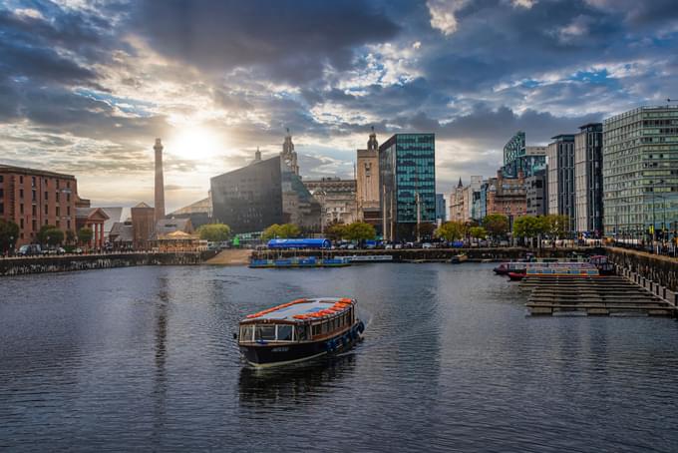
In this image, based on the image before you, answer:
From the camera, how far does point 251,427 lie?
37.6 m

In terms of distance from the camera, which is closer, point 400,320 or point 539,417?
point 539,417

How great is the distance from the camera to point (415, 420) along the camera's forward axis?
125 feet

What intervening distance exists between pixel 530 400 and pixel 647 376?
456 inches

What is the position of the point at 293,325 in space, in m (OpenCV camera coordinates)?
(-3.66, 8.00, 50.66)

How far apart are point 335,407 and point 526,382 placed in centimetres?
1444

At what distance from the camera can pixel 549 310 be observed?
258 ft

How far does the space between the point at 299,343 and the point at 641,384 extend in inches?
1000

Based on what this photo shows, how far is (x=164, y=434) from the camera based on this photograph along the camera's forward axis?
36.6 meters

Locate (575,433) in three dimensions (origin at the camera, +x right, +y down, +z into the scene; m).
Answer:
(13.30, 11.62, 35.28)

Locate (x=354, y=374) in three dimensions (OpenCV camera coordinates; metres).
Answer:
(1.20, 11.48, 48.72)

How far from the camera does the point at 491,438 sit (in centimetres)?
3478

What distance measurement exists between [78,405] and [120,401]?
2642 millimetres

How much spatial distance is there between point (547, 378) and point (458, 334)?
19505 millimetres

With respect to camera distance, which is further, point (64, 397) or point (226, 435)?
point (64, 397)

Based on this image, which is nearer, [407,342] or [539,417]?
[539,417]

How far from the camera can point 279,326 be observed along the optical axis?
50594 millimetres

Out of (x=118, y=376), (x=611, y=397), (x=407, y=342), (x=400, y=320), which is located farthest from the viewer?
(x=400, y=320)

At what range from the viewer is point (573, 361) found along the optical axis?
51469 mm

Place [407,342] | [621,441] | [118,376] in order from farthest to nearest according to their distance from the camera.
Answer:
1. [407,342]
2. [118,376]
3. [621,441]

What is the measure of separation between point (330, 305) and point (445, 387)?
2088 centimetres

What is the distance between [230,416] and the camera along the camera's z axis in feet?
130

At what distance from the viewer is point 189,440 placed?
35.6m
